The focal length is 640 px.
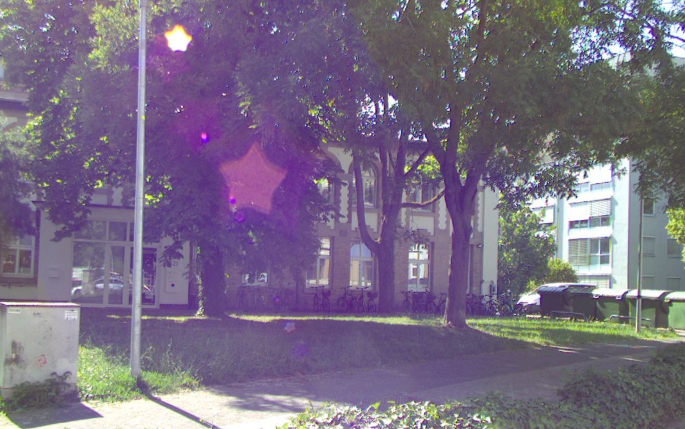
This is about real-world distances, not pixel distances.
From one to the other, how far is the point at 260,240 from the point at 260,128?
5.24 m

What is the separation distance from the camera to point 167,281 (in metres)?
23.7

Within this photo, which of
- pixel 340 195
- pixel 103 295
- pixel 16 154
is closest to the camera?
pixel 16 154

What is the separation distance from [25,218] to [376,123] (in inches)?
654

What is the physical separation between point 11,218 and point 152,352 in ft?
45.1

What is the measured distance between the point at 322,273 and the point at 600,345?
16.7 m

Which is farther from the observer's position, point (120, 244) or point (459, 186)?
point (120, 244)

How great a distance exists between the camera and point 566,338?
15.5m

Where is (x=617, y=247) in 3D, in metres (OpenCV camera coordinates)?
(21.94, 2.71, 54.72)

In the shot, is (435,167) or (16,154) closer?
(435,167)

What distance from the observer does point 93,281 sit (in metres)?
24.5

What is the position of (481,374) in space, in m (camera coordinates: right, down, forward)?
(1.94, 2.20, 9.20)

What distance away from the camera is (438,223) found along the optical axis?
3058cm

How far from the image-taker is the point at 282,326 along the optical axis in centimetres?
1567

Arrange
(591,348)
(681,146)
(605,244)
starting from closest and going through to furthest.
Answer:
1. (681,146)
2. (591,348)
3. (605,244)

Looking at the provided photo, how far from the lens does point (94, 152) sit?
16.1 meters

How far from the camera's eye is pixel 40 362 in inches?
245

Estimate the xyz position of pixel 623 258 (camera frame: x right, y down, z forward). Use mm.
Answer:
(22189, 3502, 54222)

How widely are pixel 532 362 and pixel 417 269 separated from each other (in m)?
19.9

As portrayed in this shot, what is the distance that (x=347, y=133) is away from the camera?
8.17m

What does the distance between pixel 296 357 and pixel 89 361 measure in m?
2.94

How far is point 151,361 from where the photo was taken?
7750 millimetres
